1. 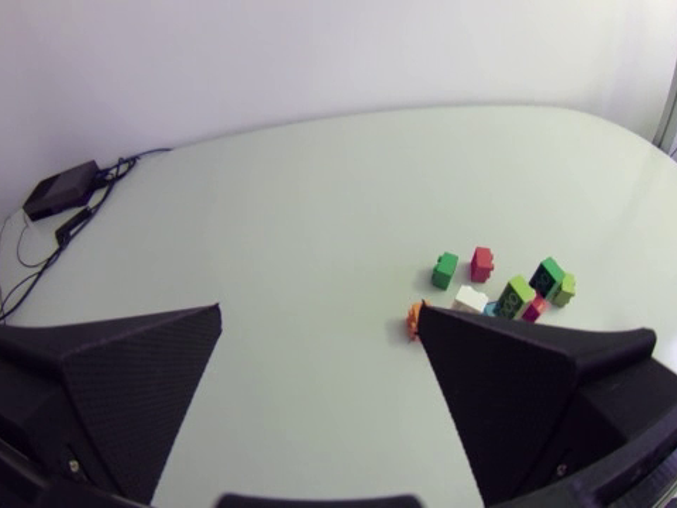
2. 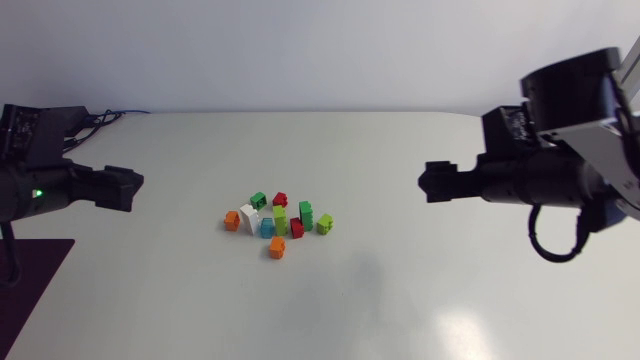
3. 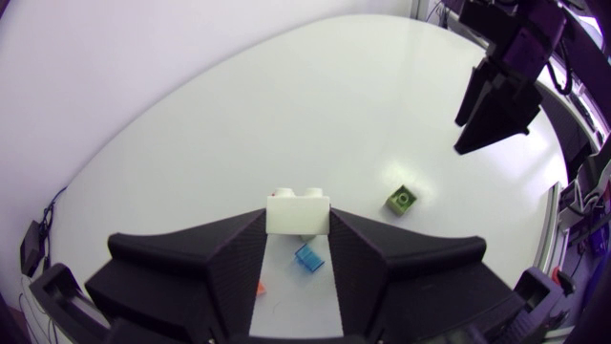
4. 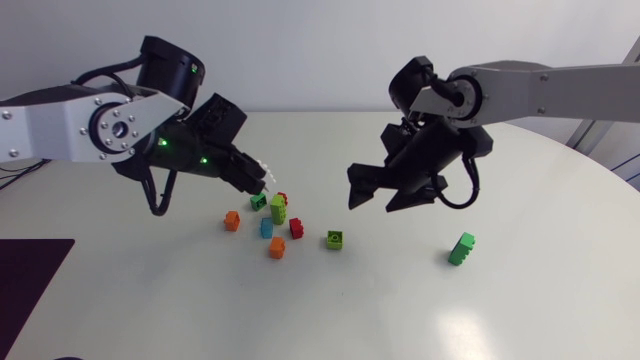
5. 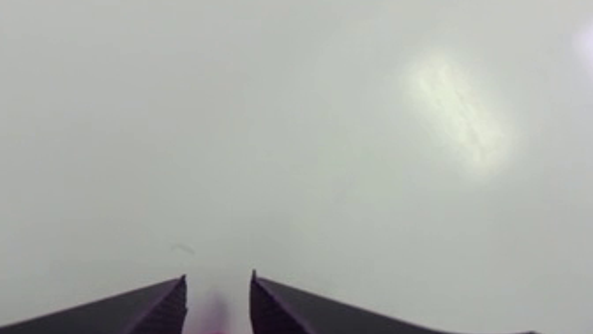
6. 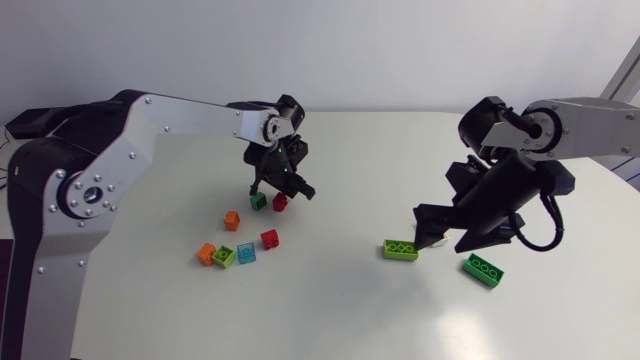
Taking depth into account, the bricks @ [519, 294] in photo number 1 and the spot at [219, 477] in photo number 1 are 35.6 cm apart.
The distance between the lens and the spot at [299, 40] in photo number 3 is 57.7 cm.
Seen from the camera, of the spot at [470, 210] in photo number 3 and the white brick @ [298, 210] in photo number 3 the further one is the spot at [470, 210] in photo number 3.
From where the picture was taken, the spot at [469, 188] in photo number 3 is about 26.9 cm away.
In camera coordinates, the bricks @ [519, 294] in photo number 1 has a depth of 29.1 cm.
